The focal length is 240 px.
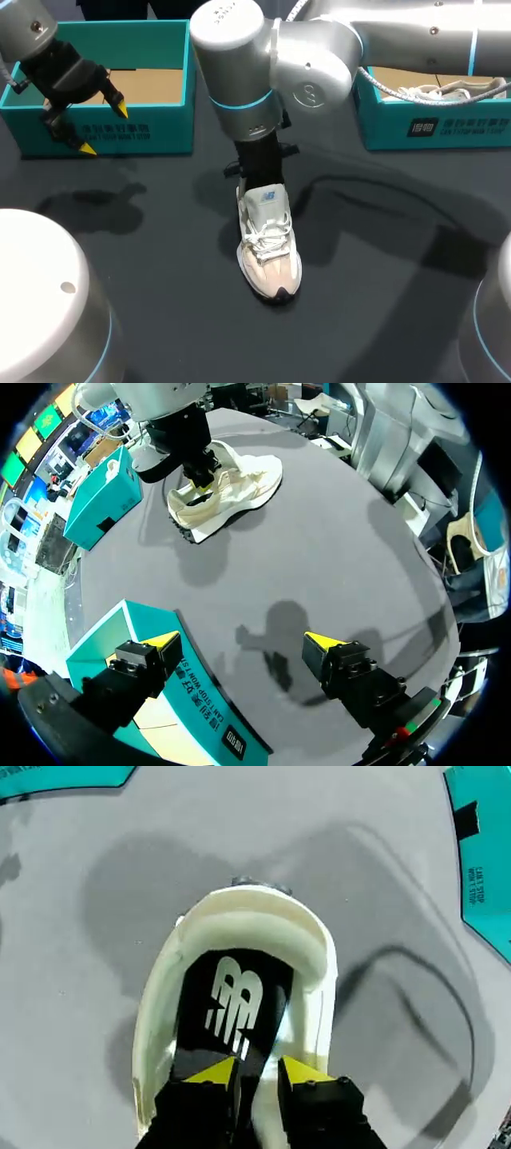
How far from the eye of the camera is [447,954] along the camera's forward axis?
213 mm

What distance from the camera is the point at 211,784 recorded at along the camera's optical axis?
17.6 cm

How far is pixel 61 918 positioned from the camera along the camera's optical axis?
15.6 cm

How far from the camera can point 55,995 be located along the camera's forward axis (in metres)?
0.154

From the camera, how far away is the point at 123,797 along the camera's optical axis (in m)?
0.163

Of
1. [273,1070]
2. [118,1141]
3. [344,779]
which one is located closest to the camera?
[273,1070]

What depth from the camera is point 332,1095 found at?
0.073m

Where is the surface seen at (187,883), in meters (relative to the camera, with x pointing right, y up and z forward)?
(-0.051, 0.056, 0.173)

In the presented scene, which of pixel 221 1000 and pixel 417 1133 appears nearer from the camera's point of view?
pixel 221 1000

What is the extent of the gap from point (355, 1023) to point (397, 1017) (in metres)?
0.051

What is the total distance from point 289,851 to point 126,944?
14.7cm

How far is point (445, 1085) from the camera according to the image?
21.8 cm

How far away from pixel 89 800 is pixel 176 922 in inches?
6.58

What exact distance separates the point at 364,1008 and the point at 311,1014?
0.402 ft

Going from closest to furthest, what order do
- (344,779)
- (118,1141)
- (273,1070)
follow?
1. (273,1070)
2. (118,1141)
3. (344,779)

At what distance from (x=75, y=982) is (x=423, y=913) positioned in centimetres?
33.0

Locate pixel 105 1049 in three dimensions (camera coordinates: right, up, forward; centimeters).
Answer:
(-12.3, -7.3, 16.1)

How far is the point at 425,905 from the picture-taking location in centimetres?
20.8

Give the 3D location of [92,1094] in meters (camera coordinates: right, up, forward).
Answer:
(-0.148, -0.121, 0.156)

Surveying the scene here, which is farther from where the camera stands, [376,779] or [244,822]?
[376,779]

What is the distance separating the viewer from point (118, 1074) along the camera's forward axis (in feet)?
0.531

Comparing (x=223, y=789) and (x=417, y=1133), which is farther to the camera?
(x=417, y=1133)
